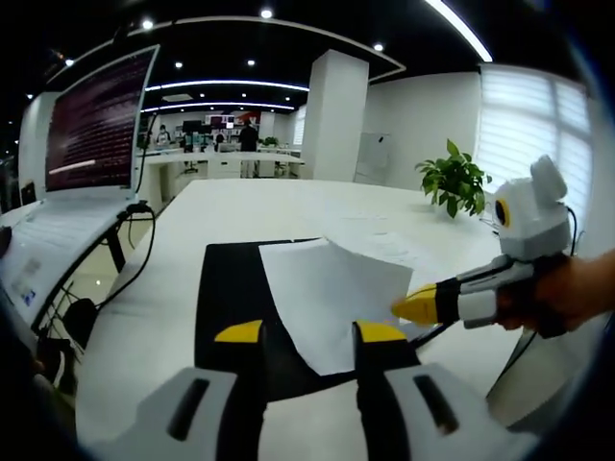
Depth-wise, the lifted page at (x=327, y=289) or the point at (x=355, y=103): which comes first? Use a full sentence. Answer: Out of the lifted page at (x=327, y=289) and the point at (x=355, y=103), closest to the camera is the lifted page at (x=327, y=289).
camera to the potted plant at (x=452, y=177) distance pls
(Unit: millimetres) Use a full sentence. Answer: The potted plant at (x=452, y=177) lies at roughly 742 millimetres from the camera.
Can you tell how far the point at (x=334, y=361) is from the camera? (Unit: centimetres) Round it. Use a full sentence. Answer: From the lens, the point at (x=334, y=361) is about 18 centimetres away.
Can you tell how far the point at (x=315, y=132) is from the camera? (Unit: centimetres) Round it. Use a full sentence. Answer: The point at (x=315, y=132) sits 271 centimetres from the camera.
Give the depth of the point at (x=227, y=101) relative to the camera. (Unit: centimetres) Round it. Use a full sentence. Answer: Seen from the camera, the point at (x=227, y=101) lies at a depth of 536 centimetres.
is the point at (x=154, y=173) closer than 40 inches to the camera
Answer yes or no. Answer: no
